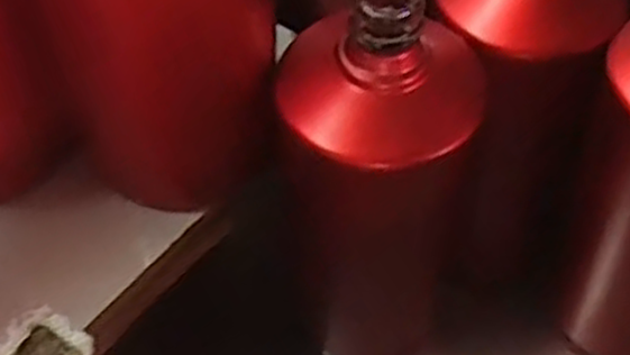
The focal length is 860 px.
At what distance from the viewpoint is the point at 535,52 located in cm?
34.8

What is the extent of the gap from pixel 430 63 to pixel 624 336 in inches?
7.50

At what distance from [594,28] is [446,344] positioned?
0.214 m

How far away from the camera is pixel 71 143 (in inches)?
13.30

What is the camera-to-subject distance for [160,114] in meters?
0.321

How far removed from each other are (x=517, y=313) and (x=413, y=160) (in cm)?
18.4

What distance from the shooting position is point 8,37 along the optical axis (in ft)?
0.976

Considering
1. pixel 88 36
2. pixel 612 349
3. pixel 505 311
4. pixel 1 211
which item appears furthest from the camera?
pixel 505 311

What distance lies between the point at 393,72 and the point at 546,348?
22.4 centimetres

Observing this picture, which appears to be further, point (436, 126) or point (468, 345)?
point (468, 345)

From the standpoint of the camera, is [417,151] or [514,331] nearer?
[417,151]

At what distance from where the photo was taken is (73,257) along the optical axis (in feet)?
1.192

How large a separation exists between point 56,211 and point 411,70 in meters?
0.158

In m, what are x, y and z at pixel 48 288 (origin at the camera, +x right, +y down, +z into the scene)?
(-0.110, 0.046, 0.362)

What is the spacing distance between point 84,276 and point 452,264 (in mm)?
183

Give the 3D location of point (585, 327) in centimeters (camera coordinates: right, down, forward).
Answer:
(13.2, 7.3, 41.8)

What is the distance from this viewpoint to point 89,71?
0.306 m

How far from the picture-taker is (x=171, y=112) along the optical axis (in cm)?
32.3

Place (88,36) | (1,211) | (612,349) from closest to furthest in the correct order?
1. (88,36)
2. (1,211)
3. (612,349)

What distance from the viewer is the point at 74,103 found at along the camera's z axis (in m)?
0.322

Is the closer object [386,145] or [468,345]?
[386,145]

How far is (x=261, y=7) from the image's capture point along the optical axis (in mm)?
319

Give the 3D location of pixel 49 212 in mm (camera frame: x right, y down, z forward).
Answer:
(-108, 14, 359)
